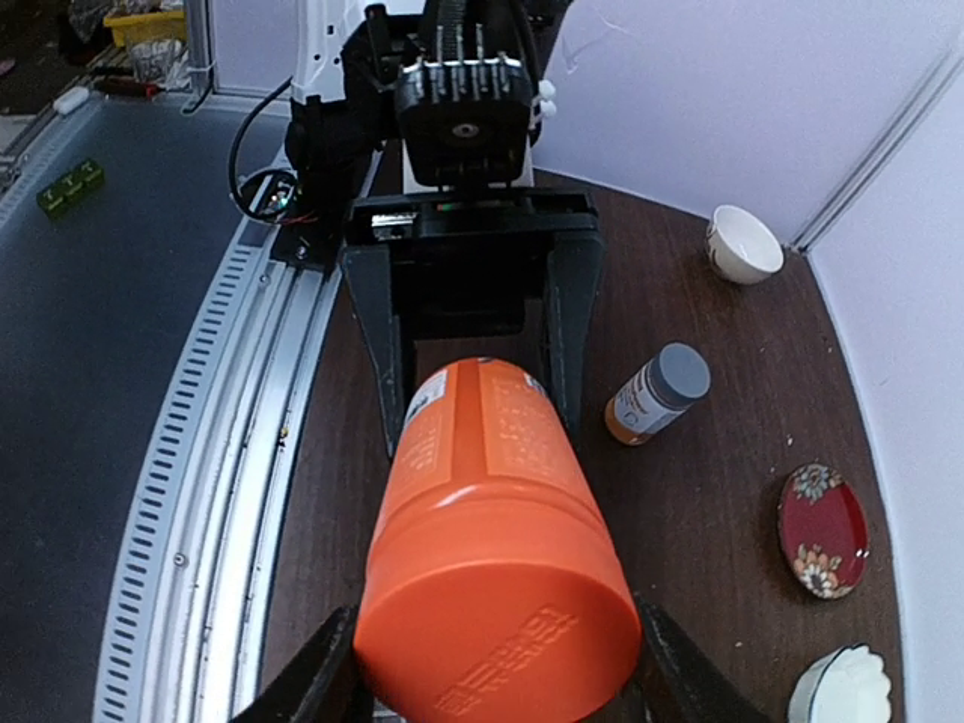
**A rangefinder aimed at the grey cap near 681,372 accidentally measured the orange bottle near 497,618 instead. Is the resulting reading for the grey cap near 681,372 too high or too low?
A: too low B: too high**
A: too low

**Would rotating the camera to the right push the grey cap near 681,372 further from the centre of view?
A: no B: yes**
A: no

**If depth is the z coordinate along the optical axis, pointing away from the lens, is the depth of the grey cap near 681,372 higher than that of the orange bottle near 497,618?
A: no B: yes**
B: yes

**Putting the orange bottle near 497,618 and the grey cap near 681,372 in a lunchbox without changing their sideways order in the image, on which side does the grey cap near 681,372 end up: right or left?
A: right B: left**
A: right

